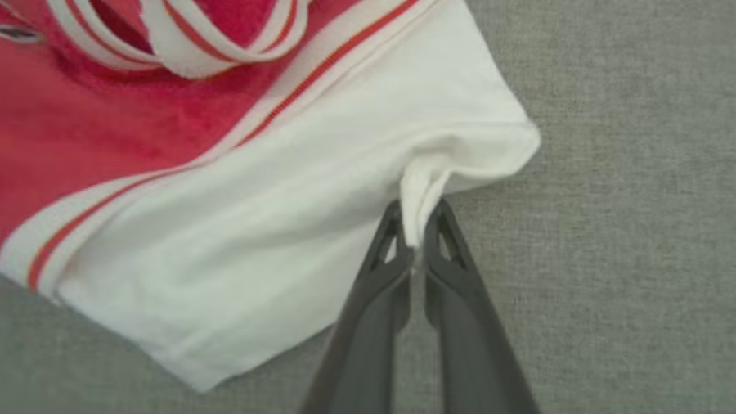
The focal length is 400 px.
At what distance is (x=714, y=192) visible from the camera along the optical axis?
11.3cm

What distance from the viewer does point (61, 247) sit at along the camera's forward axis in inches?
4.13

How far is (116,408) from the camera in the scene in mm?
124

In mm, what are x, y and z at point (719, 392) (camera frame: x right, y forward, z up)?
(97, 104, -52)

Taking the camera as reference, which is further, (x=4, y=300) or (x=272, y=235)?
(x=4, y=300)

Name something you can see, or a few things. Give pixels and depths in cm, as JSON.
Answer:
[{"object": "white sleeve", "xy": [303, 227], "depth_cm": 10.9}]

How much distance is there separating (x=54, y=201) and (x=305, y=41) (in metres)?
0.083

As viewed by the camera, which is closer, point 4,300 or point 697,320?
point 697,320

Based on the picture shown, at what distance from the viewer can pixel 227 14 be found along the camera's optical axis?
12.4 cm

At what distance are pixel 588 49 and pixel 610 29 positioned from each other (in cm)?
1.2

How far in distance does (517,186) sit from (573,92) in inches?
1.50

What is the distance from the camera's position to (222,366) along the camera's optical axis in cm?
11.5

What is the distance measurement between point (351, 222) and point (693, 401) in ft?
0.348

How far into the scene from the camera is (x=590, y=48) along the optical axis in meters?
0.127

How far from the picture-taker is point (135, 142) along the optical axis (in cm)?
12.3

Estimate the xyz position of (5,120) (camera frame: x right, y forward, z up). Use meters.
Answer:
(-0.108, 0.122, 0.026)

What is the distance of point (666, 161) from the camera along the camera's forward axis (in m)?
0.116
